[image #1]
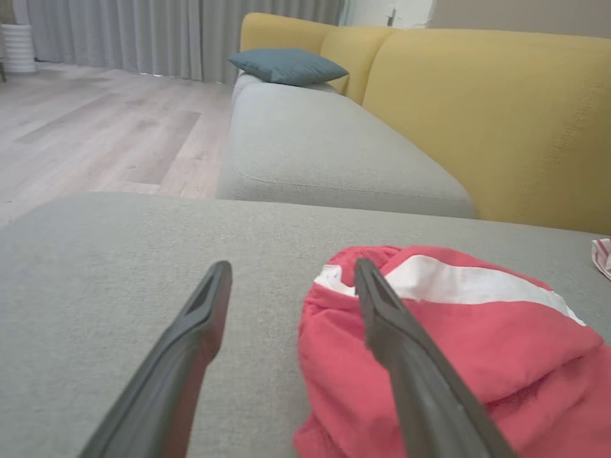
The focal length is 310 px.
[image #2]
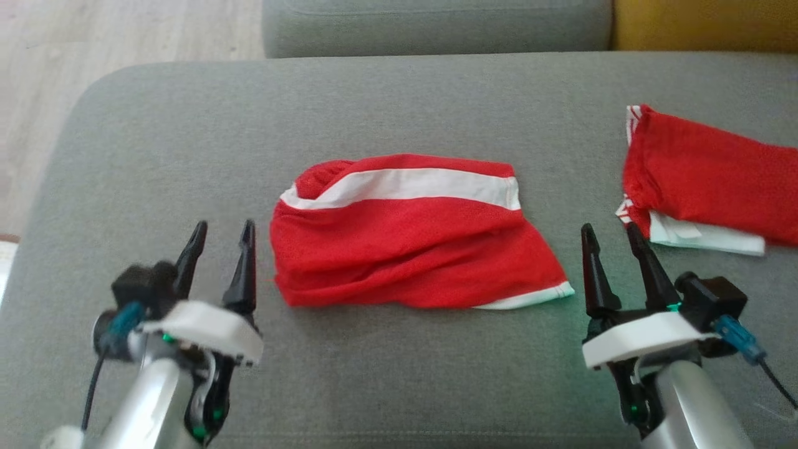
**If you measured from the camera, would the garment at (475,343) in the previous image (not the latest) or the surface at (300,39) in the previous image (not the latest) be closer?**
the garment at (475,343) in the previous image (not the latest)

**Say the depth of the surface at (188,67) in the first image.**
3.280 meters

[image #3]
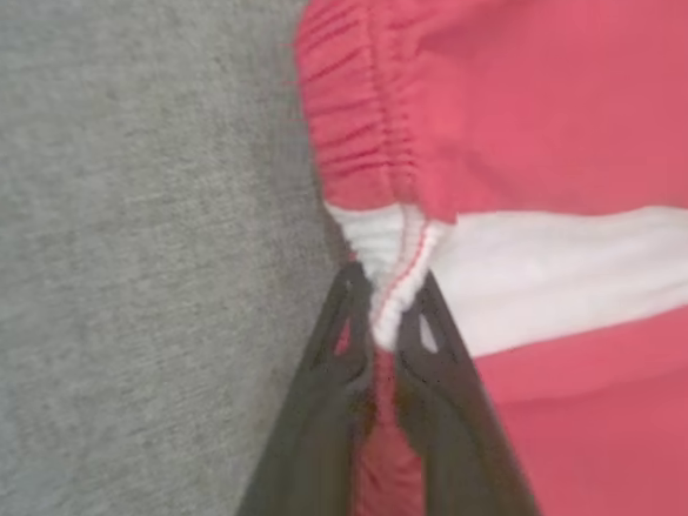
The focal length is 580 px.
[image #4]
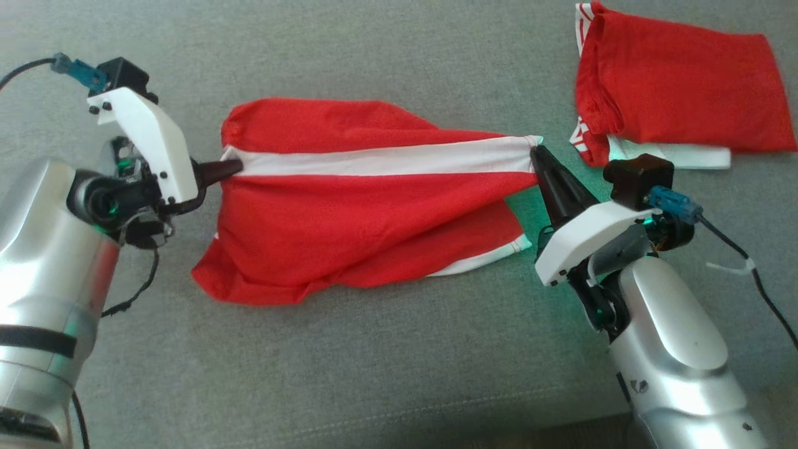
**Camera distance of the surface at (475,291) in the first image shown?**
0.249 meters

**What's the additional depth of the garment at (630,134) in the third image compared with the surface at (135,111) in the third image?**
0.029 meters

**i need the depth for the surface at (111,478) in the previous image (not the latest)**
0.111 meters

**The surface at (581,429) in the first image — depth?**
0.179 meters

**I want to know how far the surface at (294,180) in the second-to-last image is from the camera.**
0.118 meters

